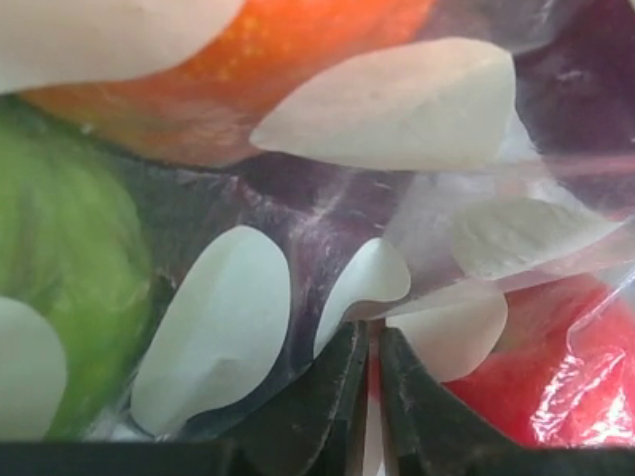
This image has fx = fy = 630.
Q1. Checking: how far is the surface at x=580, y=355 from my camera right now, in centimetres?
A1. 13.2 cm

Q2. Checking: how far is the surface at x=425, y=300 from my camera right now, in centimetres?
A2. 12.5 cm

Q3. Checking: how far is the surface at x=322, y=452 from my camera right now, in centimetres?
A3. 7.6 cm

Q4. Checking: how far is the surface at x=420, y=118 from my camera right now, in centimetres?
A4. 8.2 cm

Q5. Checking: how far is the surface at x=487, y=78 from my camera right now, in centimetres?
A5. 7.8 cm

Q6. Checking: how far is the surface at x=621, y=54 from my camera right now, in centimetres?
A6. 7.3 cm

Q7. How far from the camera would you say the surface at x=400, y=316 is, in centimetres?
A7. 13.2 cm

